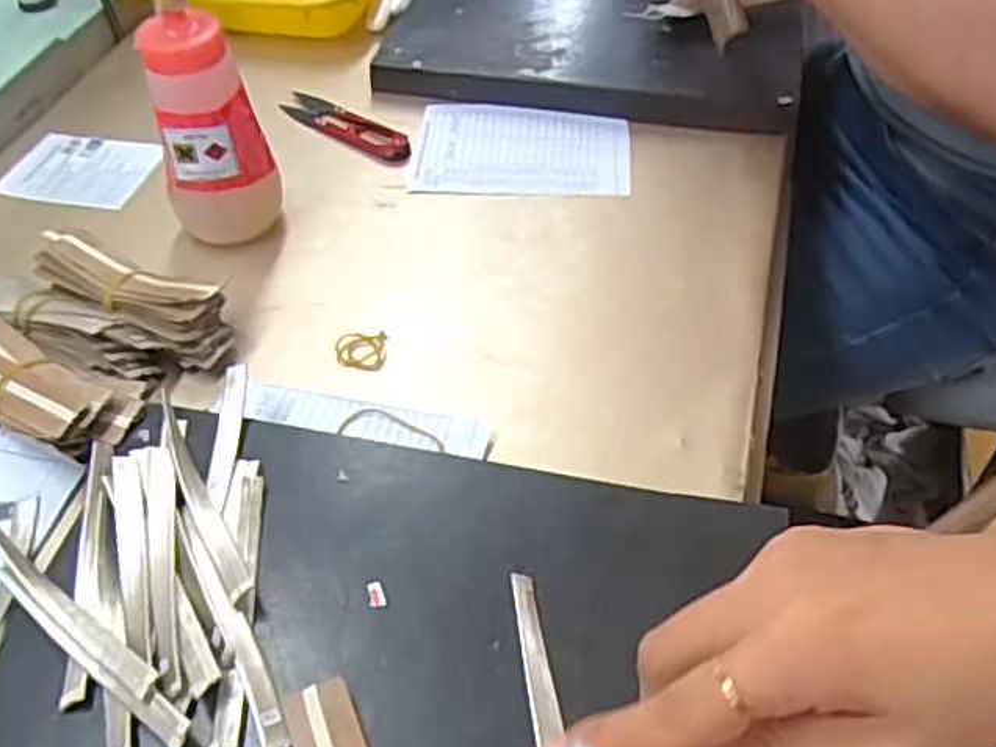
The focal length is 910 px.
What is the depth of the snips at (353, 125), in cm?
63.9
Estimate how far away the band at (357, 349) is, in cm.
49.5
